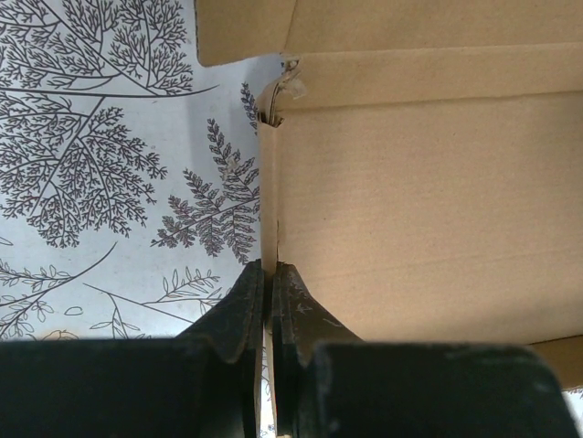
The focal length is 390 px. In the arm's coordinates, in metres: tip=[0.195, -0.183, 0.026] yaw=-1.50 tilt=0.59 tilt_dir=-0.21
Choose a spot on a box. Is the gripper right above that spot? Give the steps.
Box: at (461, 132)
Spot straight below the gripper: (266, 254)
Offset right in the image ≈ 0.080 m
Offset up in the image ≈ 0.050 m
Image right, in the arm's axes = (cos(yaw), sin(yaw)) = (cos(-1.50), sin(-1.50)) = (0.071, -0.997)
Image up, in the arm's axes = (-sin(yaw), cos(yaw)) = (0.997, 0.071)
Move = offset right · image right + offset up · image up = 0.080 · (0.071, -0.997) + 0.050 · (0.997, 0.071) = (0.056, -0.076) m
Target = tip + move = (0.195, -0.183) + (0.056, -0.076) = (0.251, -0.259) m
Length of the move = √(0.056² + (-0.076)²) = 0.094 m
Lined up (within 0.02 m)? 0.094 ≥ 0.02, so no
